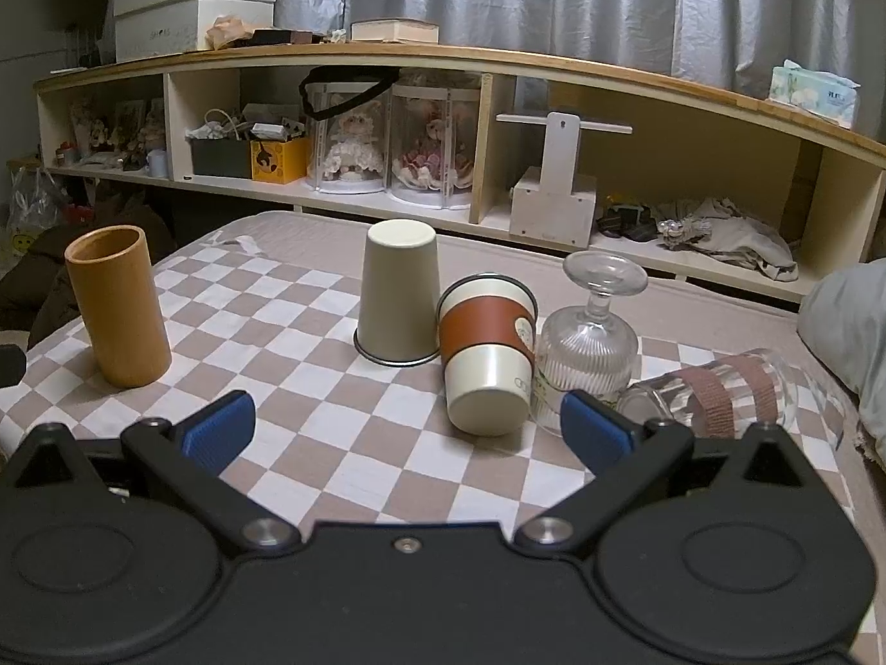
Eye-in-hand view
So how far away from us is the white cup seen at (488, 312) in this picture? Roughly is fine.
Approximately 35 centimeters
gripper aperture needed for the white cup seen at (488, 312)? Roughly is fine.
Approximately 7 centimeters
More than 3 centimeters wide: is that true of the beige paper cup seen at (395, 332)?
Yes
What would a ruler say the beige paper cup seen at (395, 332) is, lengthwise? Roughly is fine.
Approximately 13 centimeters
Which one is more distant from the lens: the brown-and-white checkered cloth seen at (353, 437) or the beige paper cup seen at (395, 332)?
The beige paper cup
